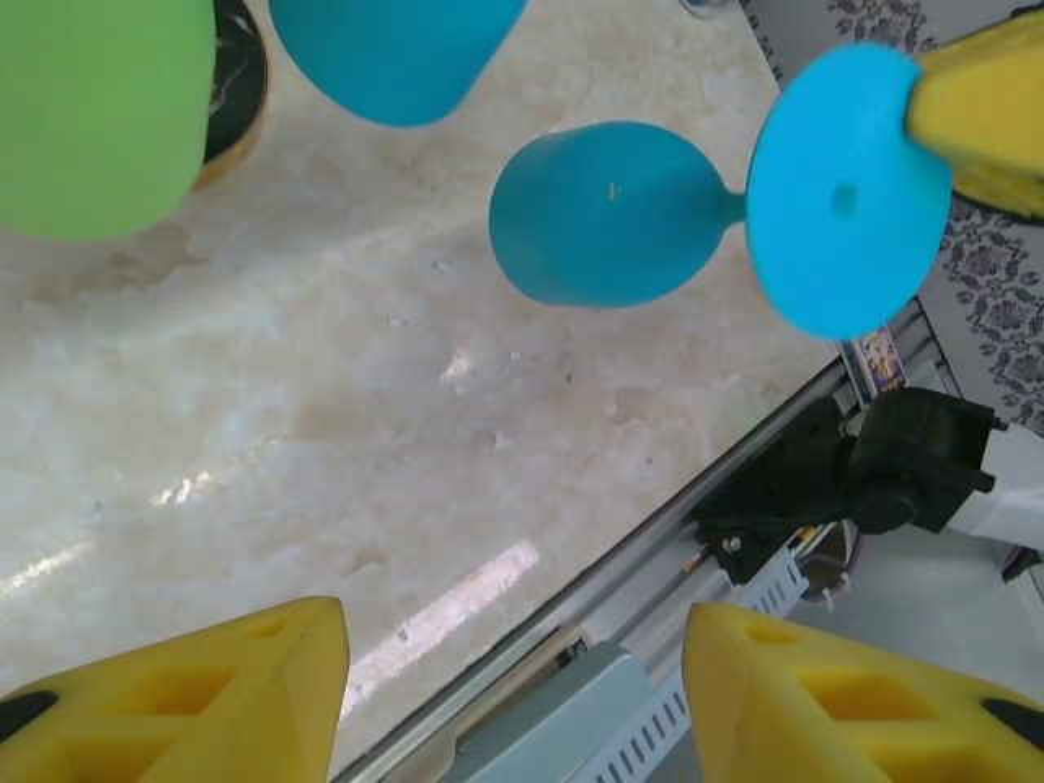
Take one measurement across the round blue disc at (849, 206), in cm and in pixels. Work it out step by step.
Real size: about 7.4 cm
Edges: (849, 46), (849, 336)
Size in the image = 336 - 46 = 290 px
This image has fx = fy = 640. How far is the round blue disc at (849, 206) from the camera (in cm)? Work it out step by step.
Distance from the camera = focal length * real size / size in the image = 640 * 7.4 / 290 = 16.3 cm
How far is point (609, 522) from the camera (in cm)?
43.3
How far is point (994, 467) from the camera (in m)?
0.38
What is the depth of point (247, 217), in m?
0.35
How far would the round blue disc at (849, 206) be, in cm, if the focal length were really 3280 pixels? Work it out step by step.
Distance from the camera = focal length * real size / size in the image = 3280 * 7.4 / 290 = 83.7 cm
